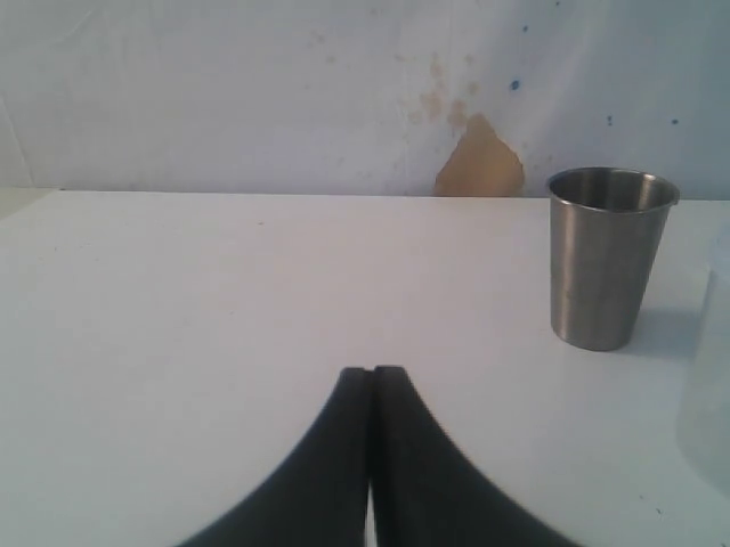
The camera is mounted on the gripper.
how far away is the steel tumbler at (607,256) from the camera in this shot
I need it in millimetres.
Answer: about 392mm
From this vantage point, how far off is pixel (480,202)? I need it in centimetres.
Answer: about 71.3cm
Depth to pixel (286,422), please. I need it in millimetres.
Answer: about 376mm
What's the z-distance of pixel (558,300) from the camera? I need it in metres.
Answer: about 0.440m
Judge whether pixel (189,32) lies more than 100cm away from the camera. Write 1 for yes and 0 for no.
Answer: 0
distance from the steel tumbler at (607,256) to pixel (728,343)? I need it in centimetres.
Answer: about 9.2cm
